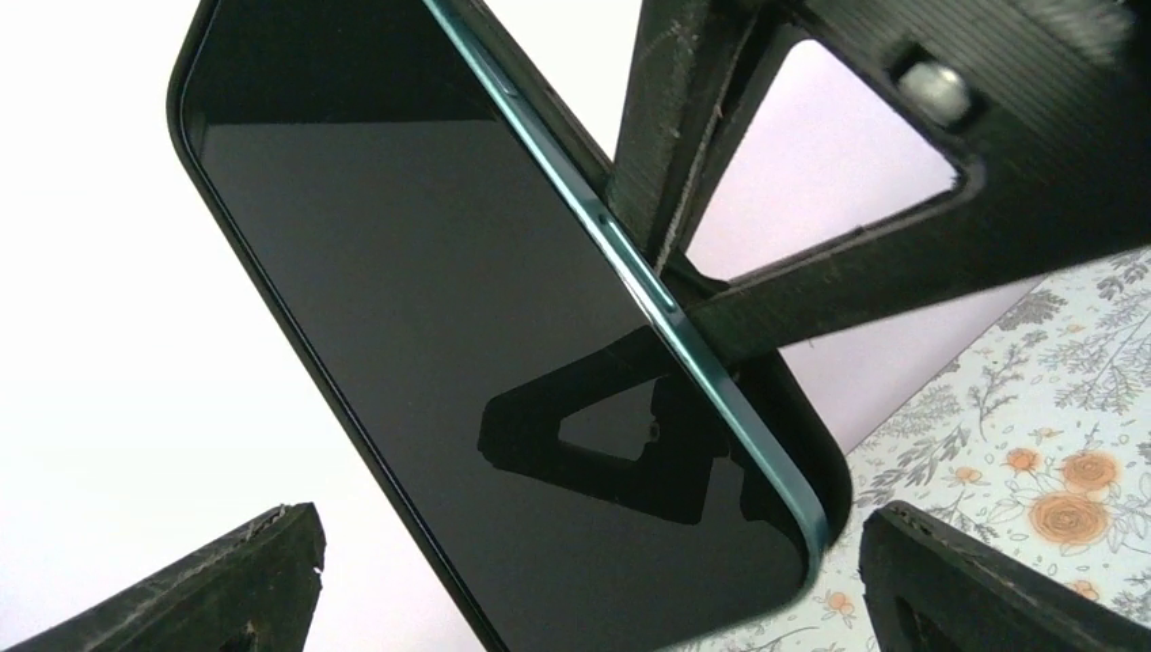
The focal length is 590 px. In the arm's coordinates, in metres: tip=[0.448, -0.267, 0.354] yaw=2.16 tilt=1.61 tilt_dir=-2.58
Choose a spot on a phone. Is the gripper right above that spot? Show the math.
Phone: at (601, 495)
Where the gripper would land: (606, 558)
Gap right in the image ≈ 0.004 m
Gap up in the image ≈ 0.004 m
Image right, in the arm's axes = (cos(yaw), sin(yaw)) = (cos(2.16), sin(2.16)) = (-0.556, 0.831)
Image up, in the arm's axes = (-sin(yaw), cos(yaw)) = (-0.831, -0.556)
Move = gap right × image right + gap up × image up = 0.004 × (-0.556, 0.831) + 0.004 × (-0.831, -0.556) = (-0.006, 0.001) m
New position = tip + move = (0.448, -0.267) + (-0.006, 0.001) = (0.442, -0.266) m
Length of the move = √((-0.006)² + 0.001²) = 0.006 m
Lined up (within 0.02 m)? 0.006 < 0.02, so yes
